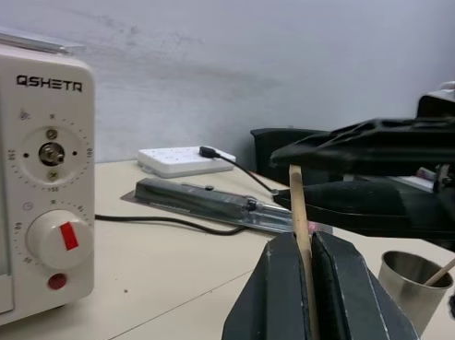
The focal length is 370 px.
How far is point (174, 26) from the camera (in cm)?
68.8
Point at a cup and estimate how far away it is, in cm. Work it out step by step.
Position in the image: (399, 281)
Edges: (380, 270), (437, 305)
Size in pixels = sqrt((437 - 380)**2 + (305 - 270)**2) = 67 px
Actual size ~ 5.6 cm
Depth = focal length * actual size / size in pixels = 370 * 5.6 / 67 = 30.9 cm
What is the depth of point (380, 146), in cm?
13.6
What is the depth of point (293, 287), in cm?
7.1
